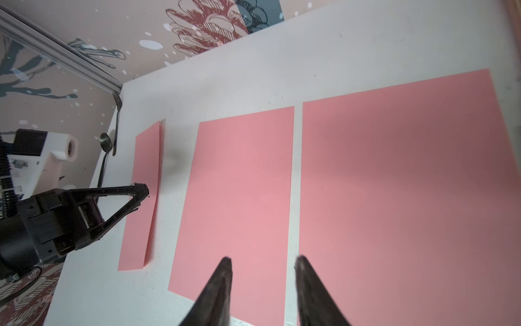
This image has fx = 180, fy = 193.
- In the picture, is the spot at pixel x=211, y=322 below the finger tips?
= yes
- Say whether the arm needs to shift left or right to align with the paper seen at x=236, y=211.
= left
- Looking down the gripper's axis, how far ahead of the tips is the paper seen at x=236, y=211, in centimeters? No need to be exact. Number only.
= 17
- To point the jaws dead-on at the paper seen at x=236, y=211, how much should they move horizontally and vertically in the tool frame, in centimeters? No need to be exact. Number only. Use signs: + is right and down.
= -4, 11
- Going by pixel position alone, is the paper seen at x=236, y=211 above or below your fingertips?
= above
